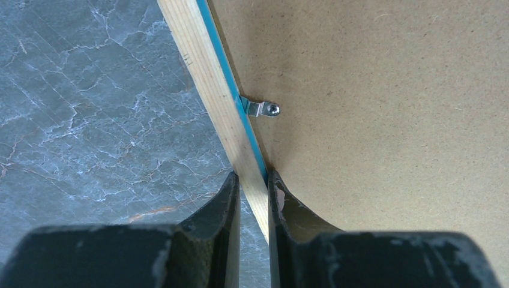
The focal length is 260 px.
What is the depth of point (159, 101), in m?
0.142
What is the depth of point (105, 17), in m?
0.118
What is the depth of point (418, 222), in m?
0.167
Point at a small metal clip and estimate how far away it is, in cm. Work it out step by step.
Position in the image: (266, 108)
Endpoints: (242, 105), (279, 112)
Size in pixels = √((279 − 242)² + (112 − 105)²) = 38 px
Actual size ≈ 1.8 cm
Depth = focal length × actual size / size in pixels = 260 × 1.8 / 38 = 12.3 cm
